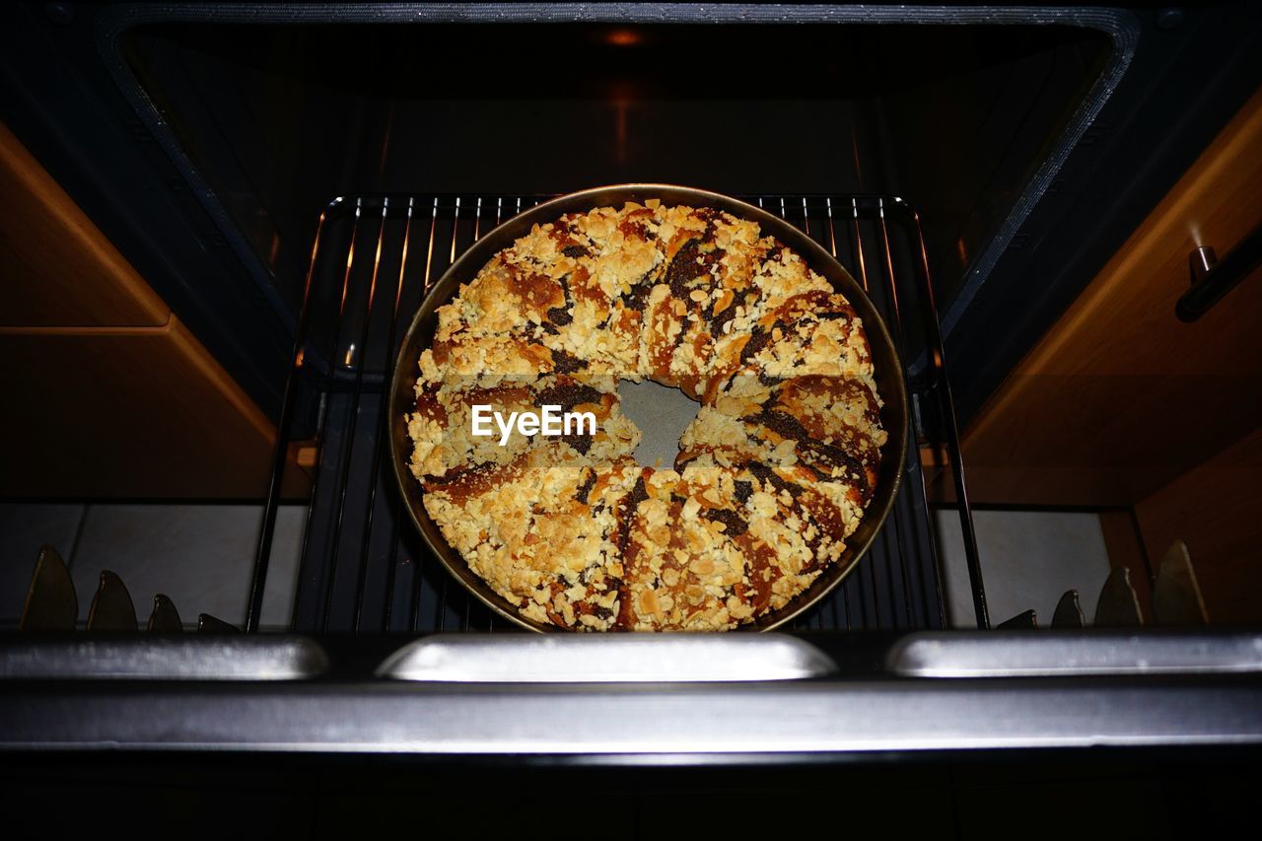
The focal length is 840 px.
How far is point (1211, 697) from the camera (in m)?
0.234
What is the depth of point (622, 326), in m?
0.449
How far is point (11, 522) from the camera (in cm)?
69.9
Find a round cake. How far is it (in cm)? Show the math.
Pixel: (582, 451)
Endpoints: (408, 421), (884, 432)
Size in the image = √((884 − 408)² + (432 − 421)²) = 476 px
Real size ≈ 24.3 cm
Distance from the camera = focal length × real size / size in the image = 840 × 24.3 / 476 = 42.9 cm
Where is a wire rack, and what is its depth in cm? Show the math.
Pixel: (354, 432)
Endpoints: (283, 422), (949, 412)
Size in the image = √((949 − 283)² + (422 − 412)²) = 666 px
Real size ≈ 42.1 cm
Distance from the camera = focal length × real size / size in the image = 840 × 42.1 / 666 = 53.1 cm
